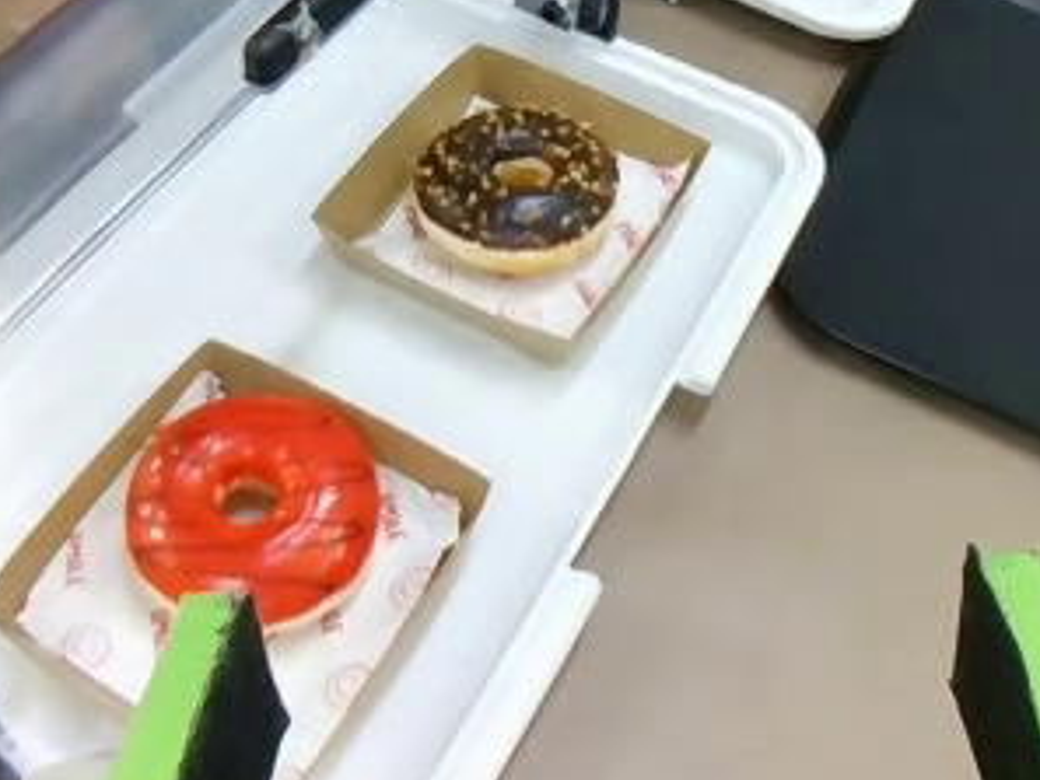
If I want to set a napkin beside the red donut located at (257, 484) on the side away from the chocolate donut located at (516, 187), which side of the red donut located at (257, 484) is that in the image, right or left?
left
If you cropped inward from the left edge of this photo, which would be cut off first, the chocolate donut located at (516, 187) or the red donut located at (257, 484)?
the red donut
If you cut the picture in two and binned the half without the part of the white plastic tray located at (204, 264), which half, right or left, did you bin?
right
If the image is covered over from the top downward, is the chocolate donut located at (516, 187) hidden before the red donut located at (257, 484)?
yes
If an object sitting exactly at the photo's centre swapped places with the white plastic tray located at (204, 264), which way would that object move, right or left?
left
